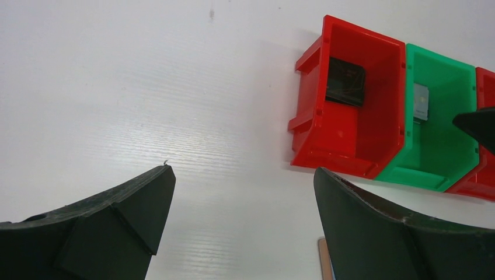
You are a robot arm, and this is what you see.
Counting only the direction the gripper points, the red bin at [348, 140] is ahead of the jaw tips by fifteen centimetres.
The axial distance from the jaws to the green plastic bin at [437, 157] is fourteen centimetres.
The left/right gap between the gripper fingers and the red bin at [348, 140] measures fourteen centimetres to the right.
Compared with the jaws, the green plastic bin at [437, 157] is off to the right.
